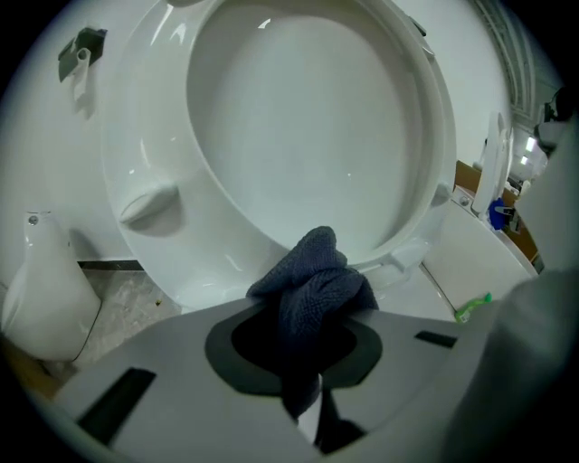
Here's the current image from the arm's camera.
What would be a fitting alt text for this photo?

A wrist-camera view of a gripper holding a dark cloth in front of a glossy white toilet seat or lid.

Tell me the distance between pixel (172, 156) and pixel (239, 212). [mm] Leave out the unit.

78

Measure how far pixel (220, 207) and the dark cloth at (313, 279) are from each other. [mm] Leave out the unit.

100

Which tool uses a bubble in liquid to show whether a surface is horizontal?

A spirit level

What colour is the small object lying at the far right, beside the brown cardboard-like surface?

It is bright blue.

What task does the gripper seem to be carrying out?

It seems to be wiping down a white bathroom fixture.

how far away is pixel (172, 156) from the camera in this shot
[mm] Leave out the unit.

85

